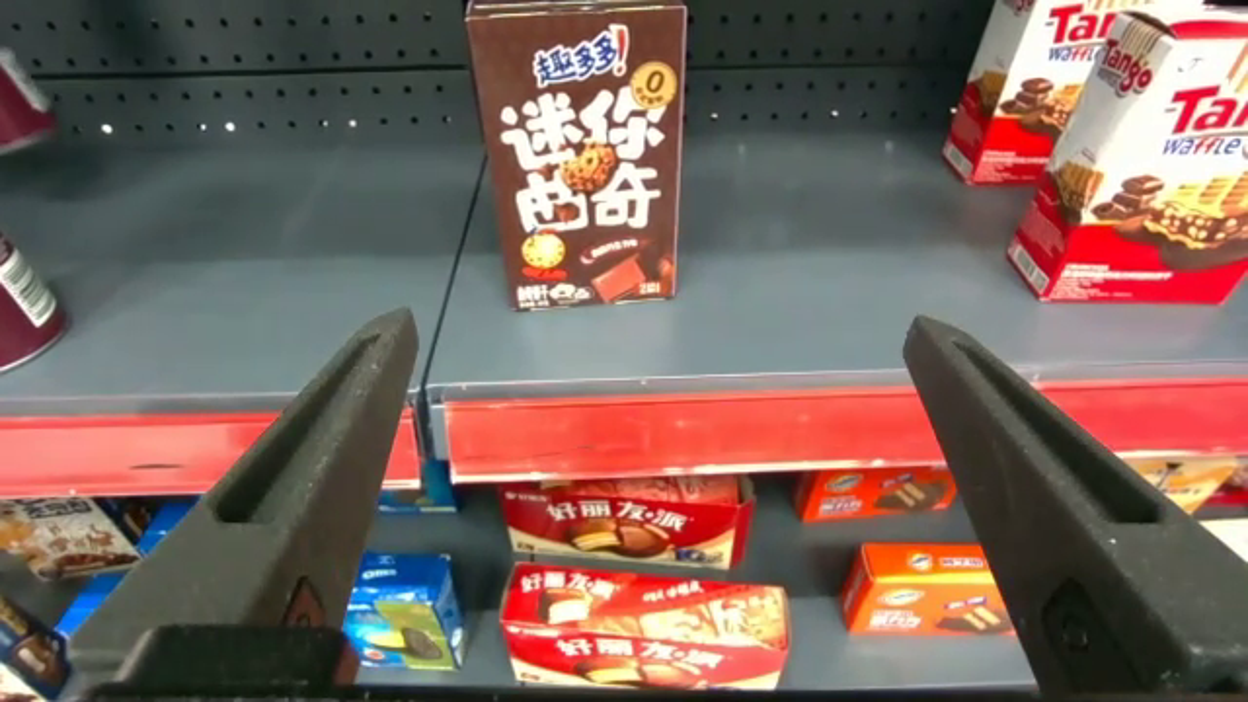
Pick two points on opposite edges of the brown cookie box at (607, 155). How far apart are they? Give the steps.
Physical span ≈ 8.7 cm
Opposite edges: (488, 155), (681, 155)
Span in the image = 681 - 488 = 193 px
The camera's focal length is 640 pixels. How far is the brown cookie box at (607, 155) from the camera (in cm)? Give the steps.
Depth = focal length · physical span / span in the image = 640 · 8.7 / 193 = 28.8 cm
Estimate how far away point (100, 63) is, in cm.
46.2
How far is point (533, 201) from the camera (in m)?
0.30
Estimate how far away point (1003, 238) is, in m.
0.39
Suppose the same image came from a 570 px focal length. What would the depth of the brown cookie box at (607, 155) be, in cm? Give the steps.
Depth = focal length · physical span / span in the image = 570 · 8.7 / 193 = 25.7 cm
